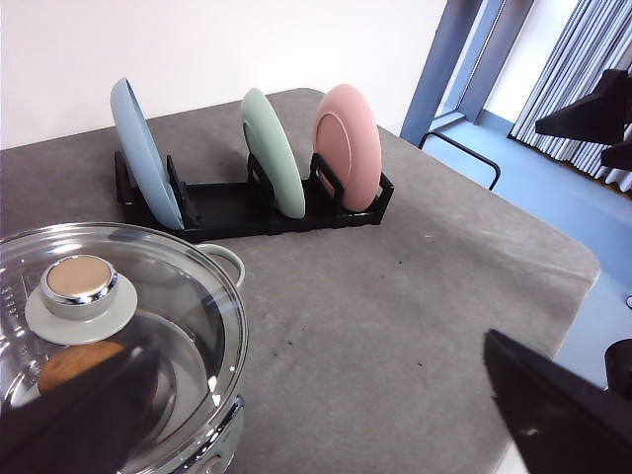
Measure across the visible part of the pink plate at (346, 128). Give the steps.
Actual size ≈ 18.6 cm
Edge pixels: (329, 91), (368, 207)
Apparent size = sqrt((368 - 329)^2 + (207 - 91)^2) = 122 px
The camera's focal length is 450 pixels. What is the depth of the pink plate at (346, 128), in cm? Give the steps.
Depth = focal length * actual size / apparent size = 450 * 18.6 / 122 = 68.6 cm
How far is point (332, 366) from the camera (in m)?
0.531
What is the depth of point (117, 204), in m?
0.655
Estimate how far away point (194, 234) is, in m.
0.620
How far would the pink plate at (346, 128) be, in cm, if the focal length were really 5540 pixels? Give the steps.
Depth = focal length * actual size / apparent size = 5540 * 18.6 / 122 = 844.6 cm
